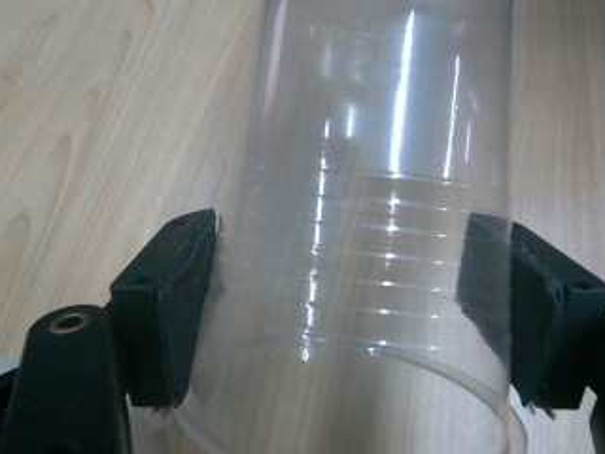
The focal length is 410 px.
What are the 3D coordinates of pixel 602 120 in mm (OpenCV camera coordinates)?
(148, -53, 201)

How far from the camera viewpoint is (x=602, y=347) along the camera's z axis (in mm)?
71

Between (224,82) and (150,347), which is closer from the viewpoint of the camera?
(150,347)

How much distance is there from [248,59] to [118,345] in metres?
0.21

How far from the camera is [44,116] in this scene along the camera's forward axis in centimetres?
23.4

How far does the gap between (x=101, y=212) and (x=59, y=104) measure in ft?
0.28

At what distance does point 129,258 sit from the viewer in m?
0.19

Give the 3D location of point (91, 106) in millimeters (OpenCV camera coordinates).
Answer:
(-121, -69, 234)

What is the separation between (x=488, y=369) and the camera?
0.285 feet

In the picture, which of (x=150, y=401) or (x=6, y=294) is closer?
(x=150, y=401)

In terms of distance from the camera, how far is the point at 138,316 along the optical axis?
7.1cm

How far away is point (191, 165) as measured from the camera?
0.21m

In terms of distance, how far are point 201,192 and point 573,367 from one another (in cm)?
16.7

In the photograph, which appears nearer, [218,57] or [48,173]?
[48,173]

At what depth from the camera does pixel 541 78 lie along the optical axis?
0.22 meters

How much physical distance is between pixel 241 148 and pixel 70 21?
167 millimetres

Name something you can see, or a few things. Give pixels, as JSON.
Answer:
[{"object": "cup", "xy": [375, 190]}]

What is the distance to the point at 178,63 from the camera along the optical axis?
24.4 cm
